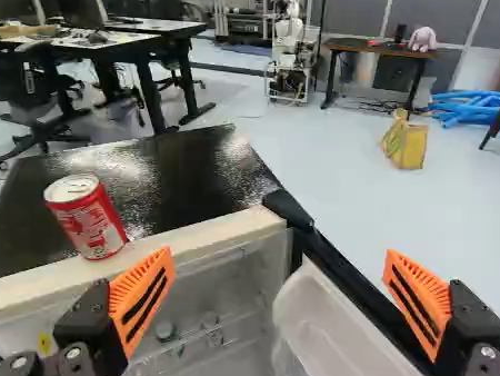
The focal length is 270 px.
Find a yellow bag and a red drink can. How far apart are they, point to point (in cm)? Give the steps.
Yellow bag: at (407, 146), depth ≈ 197.1 cm
Red drink can: at (88, 218), depth ≈ 30.6 cm
Difference in the image plane ≈ 126.0 cm
Depth difference = 197.1 − 30.6 = 166.5 cm
Straight-line distance = √(difference in the image plane² + depth difference²) = √(126.0² + 166.5²) = 208.8 cm
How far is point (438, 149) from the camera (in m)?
2.349
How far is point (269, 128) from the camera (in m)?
2.581
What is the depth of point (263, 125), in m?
2.638
